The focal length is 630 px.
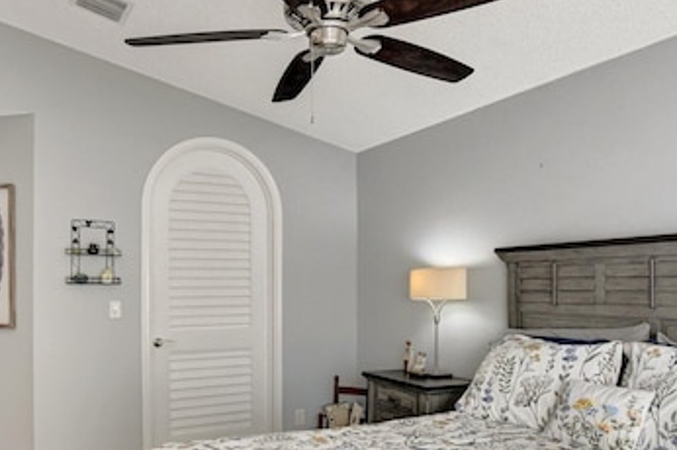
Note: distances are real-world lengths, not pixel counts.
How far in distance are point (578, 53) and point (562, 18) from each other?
33 centimetres

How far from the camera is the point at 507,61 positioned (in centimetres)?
345

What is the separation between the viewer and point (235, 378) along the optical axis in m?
4.73

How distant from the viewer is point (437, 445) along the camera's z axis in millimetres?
2408

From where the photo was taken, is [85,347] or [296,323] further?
[296,323]

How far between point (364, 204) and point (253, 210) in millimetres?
926

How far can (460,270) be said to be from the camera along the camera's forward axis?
382cm

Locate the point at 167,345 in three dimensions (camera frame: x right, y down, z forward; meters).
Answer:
(-1.27, 0.89, 4.48)

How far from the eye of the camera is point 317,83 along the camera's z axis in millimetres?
4099

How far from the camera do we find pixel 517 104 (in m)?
3.81

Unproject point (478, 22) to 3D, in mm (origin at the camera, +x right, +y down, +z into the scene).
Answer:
(653, -944, 3116)

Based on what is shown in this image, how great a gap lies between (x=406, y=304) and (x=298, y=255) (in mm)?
968

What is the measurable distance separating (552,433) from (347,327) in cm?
275

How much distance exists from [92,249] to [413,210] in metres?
2.28

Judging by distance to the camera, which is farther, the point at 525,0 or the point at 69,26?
the point at 69,26

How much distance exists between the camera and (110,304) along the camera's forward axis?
4.27 m

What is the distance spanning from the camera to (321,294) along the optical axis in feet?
16.6

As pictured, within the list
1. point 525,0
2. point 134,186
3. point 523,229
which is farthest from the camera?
point 134,186

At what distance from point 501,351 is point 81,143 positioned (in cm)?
307

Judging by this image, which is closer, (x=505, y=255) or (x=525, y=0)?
(x=525, y=0)

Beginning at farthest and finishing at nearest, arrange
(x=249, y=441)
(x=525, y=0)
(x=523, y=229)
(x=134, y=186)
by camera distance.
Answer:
(x=134, y=186)
(x=523, y=229)
(x=525, y=0)
(x=249, y=441)

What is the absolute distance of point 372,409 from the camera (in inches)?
165

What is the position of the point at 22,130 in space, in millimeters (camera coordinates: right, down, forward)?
(-2119, -626, 4159)
